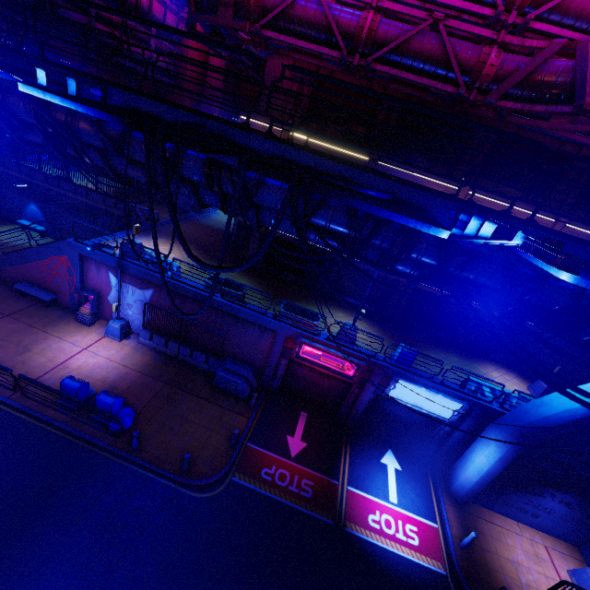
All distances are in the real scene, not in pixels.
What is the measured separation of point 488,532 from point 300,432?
31.7 ft

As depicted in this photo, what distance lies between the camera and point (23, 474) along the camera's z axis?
10.7 metres

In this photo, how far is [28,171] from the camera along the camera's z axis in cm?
2286

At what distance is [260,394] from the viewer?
16922mm

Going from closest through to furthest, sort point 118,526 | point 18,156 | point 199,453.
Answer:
point 18,156, point 118,526, point 199,453

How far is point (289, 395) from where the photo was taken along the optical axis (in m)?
17.7

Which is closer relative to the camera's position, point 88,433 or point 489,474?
point 88,433

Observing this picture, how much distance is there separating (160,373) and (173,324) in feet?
9.38

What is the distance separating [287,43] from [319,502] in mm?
20613

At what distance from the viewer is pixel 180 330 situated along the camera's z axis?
54.7 feet

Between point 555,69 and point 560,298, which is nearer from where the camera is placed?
point 560,298

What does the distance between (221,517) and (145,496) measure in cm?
301

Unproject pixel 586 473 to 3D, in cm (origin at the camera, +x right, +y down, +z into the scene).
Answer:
(1255, 767, 1269)

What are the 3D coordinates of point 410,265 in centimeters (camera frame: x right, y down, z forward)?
(320, -80, 816)

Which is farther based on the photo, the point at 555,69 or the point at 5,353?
the point at 5,353

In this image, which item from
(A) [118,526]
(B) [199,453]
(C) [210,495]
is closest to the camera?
(A) [118,526]

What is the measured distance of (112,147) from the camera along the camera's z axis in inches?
285

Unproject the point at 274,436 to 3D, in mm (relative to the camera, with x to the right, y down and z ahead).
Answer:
(-1056, 7207, 15023)

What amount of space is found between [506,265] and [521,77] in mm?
9375

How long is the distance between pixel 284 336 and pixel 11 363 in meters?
13.1

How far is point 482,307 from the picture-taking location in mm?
7672

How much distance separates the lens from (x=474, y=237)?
4.50m

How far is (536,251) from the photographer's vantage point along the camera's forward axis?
295cm
